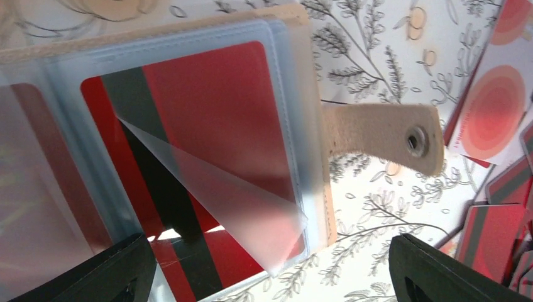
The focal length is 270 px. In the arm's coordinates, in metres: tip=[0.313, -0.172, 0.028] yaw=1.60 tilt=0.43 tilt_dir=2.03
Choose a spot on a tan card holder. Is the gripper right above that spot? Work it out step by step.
Tan card holder: pixel (377, 129)
Going straight down, the gripper lands at: (261, 231)
Gap right in the image ~ 0.042 m
Gap up in the image ~ 0.039 m
Image right, in the arm's axes = (cos(yaw), sin(yaw)) = (cos(1.60), sin(1.60)) = (-0.029, 1.000)
Image up, in the arm's axes = (-sin(yaw), cos(yaw)) = (-1.000, -0.029)
Move = gap right * image right + gap up * image up = 0.042 * (-0.029, 1.000) + 0.039 * (-1.000, -0.029) = (-0.040, 0.041) m
New position = tip + move = (0.313, -0.172) + (-0.040, 0.041) = (0.273, -0.131) m
Length of the move = sqrt((-0.040)**2 + 0.041**2) = 0.057 m
Lined up (within 0.02 m)? 0.057 >= 0.02, so no
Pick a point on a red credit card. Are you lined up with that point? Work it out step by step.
Red credit card: pixel (213, 94)
Going straight down, the gripper lands at: (261, 231)
Gap right in the image ~ -0.015 m
Gap up in the image ~ 0.052 m
Image right, in the arm's axes = (cos(yaw), sin(yaw)) = (cos(1.60), sin(1.60)) = (-0.029, 1.000)
Image up, in the arm's axes = (-sin(yaw), cos(yaw)) = (-1.000, -0.029)
Move = gap right * image right + gap up * image up = -0.015 * (-0.029, 1.000) + 0.052 * (-1.000, -0.029) = (-0.052, -0.017) m
New position = tip + move = (0.313, -0.172) + (-0.052, -0.017) = (0.261, -0.189) m
Length of the move = sqrt((-0.052)**2 + (-0.017)**2) = 0.055 m
Lined up (within 0.02 m)? 0.055 >= 0.02, so no
